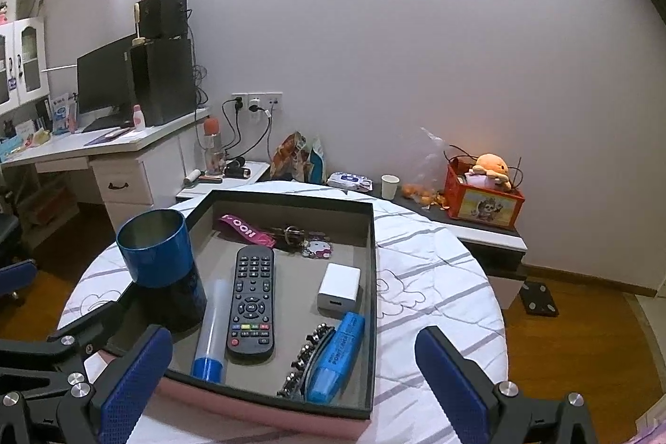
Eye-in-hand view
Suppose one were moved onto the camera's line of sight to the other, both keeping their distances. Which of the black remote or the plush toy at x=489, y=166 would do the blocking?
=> The black remote.
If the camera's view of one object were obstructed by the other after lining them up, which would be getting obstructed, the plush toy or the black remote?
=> The plush toy.
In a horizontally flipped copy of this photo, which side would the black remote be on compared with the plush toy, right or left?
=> Right.
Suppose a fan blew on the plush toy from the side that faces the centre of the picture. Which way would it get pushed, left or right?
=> Right.
